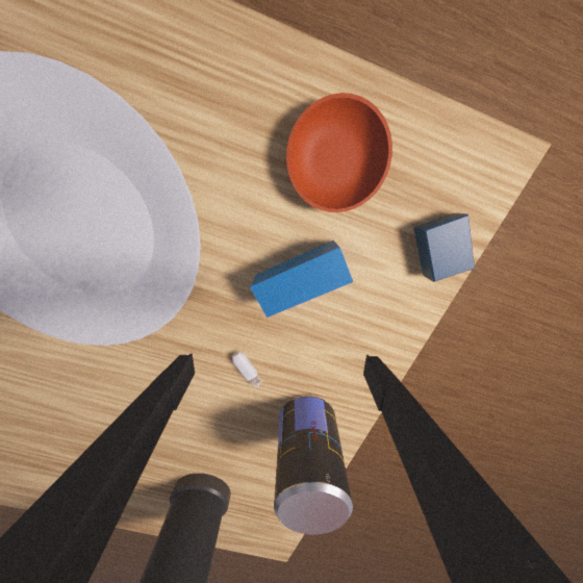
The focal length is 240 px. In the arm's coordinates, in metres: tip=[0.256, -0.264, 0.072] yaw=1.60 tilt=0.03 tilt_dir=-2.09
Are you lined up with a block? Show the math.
Block: at (301, 279)
Where the gripper would land: (286, 292)
Gap right in the image ~ 0.014 m
Gap up in the image ~ 0.013 m
Image right, in the arm's axes = (cos(yaw), sin(yaw)) = (cos(1.60), sin(1.60)) = (-0.029, 1.000)
Image up, in the arm's axes = (-sin(yaw), cos(yaw)) = (-1.000, -0.029)
Move = gap right * image right + gap up * image up = 0.014 * (-0.029, 1.000) + 0.013 * (-1.000, -0.029) = (-0.013, 0.014) m
New position = tip + move = (0.256, -0.264) + (-0.013, 0.014) = (0.243, -0.250) m
Distance to move = sqrt((-0.013)**2 + 0.014**2) = 0.019 m
Lined up (within 0.02 m)? 0.019 < 0.02, so yes
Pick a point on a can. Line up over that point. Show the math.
Can: at (310, 469)
Where the gripper would land: (286, 292)
Gap right in the image ~ 0.027 m
Gap up in the image ~ -0.155 m
Image right, in the arm's axes = (cos(yaw), sin(yaw)) = (cos(1.60), sin(1.60)) = (-0.029, 1.000)
Image up, in the arm's axes = (-sin(yaw), cos(yaw)) = (-1.000, -0.029)
Move = gap right * image right + gap up * image up = 0.027 * (-0.029, 1.000) + (-0.155) * (-1.000, -0.029) = (0.154, 0.031) m
New position = tip + move = (0.256, -0.264) + (0.154, 0.031) = (0.410, -0.233) m
Distance to move = sqrt(0.154**2 + 0.031**2) = 0.157 m
Lined up to begin with (within 0.02 m)? 0.157 >= 0.02, so no
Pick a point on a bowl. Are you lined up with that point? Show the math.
Bowl: at (339, 152)
Where the gripper would land: (286, 292)
Gap right in the image ~ 0.044 m
Gap up in the image ~ 0.119 m
Image right, in the arm's axes = (cos(yaw), sin(yaw)) = (cos(1.60), sin(1.60)) = (-0.029, 1.000)
Image up, in the arm's axes = (-sin(yaw), cos(yaw)) = (-1.000, -0.029)
Move = gap right * image right + gap up * image up = 0.044 * (-0.029, 1.000) + 0.119 * (-1.000, -0.029) = (-0.120, 0.041) m
New position = tip + move = (0.256, -0.264) + (-0.120, 0.041) = (0.136, -0.223) m
Distance to move = sqrt((-0.120)**2 + 0.041**2) = 0.127 m
Lined up (within 0.02 m)? 0.127 >= 0.02, so no
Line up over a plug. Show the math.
Plug: at (247, 369)
Where the gripper would land: (286, 292)
Gap right in the image ~ -0.045 m
Gap up in the image ~ -0.109 m
Image right, in the arm's axes = (cos(yaw), sin(yaw)) = (cos(1.60), sin(1.60)) = (-0.029, 1.000)
Image up, in the arm's axes = (-sin(yaw), cos(yaw)) = (-1.000, -0.029)
Move = gap right * image right + gap up * image up = -0.045 * (-0.029, 1.000) + (-0.109) * (-1.000, -0.029) = (0.110, -0.042) m
New position = tip + move = (0.256, -0.264) + (0.110, -0.042) = (0.366, -0.306) m
Distance to move = sqrt(0.110**2 + (-0.042)**2) = 0.118 m
Lined up to begin with (within 0.02 m)? 0.118 >= 0.02, so no
